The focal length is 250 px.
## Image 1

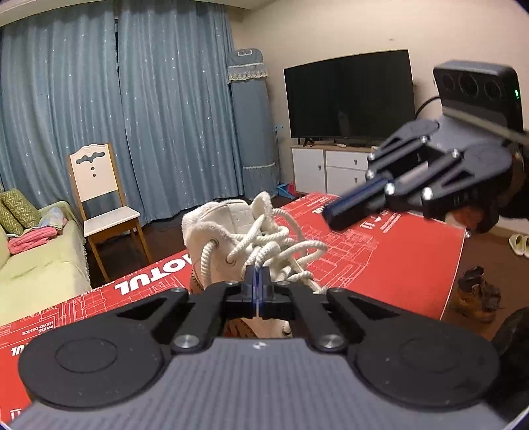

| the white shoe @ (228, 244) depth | 0.18 metres |
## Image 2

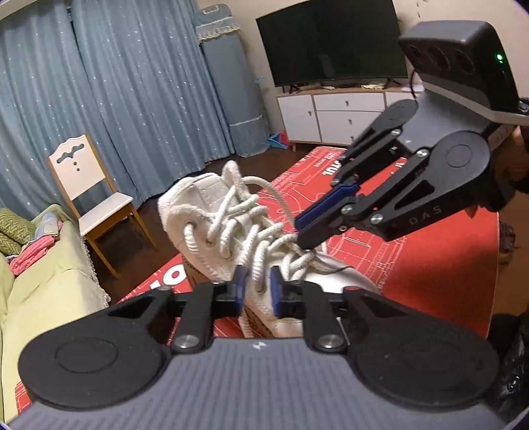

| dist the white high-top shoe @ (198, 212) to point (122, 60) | 2.43 metres |
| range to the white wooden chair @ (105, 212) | 1.31 metres |
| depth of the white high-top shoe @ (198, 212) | 0.17 metres |
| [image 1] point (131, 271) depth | 1.56 metres |
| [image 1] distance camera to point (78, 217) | 1.76 metres |
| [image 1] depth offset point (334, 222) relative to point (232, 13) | -2.17 metres |
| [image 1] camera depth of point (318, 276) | 0.32 metres |
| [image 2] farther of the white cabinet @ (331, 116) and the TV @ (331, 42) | the white cabinet |
